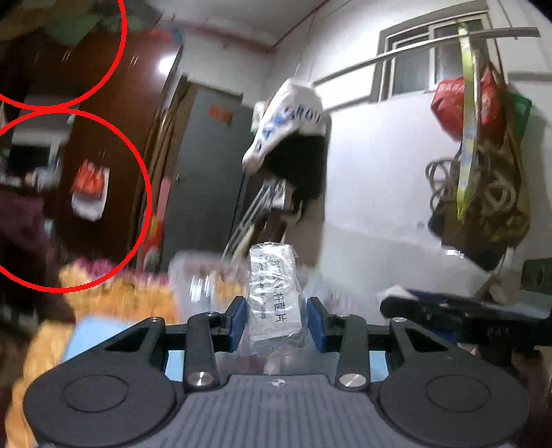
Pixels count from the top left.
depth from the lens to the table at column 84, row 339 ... 0.28 m
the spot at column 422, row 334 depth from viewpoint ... 0.08 m
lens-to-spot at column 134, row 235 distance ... 2.25 m
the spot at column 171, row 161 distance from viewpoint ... 2.47 m
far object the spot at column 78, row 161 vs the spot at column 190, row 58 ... the spot at column 190, row 58
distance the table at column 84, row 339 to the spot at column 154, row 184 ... 2.46 m
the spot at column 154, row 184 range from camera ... 2.40 m
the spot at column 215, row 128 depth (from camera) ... 2.52 m
